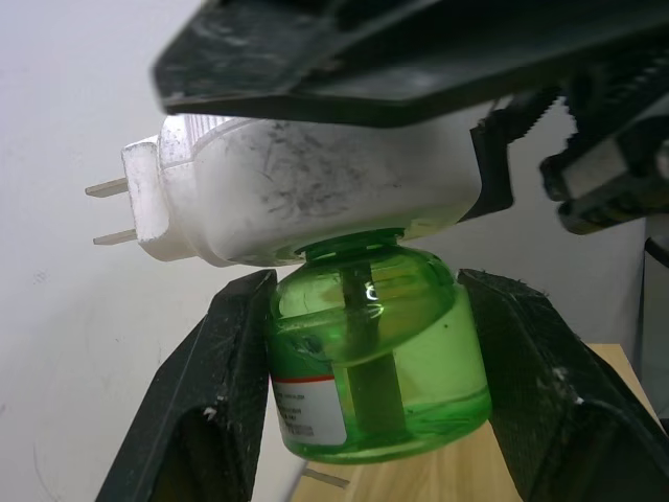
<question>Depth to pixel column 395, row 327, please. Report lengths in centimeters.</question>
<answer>That's 6.9 cm.</answer>
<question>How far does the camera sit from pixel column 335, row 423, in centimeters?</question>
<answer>It's about 7.0 cm away.</answer>
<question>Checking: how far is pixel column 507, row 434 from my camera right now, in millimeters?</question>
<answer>71 mm from the camera.</answer>
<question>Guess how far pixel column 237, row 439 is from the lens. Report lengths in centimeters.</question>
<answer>The depth is 6.1 cm.</answer>
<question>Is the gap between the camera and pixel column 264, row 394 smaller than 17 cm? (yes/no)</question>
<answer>yes</answer>
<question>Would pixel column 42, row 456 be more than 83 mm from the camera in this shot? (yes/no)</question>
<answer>yes</answer>
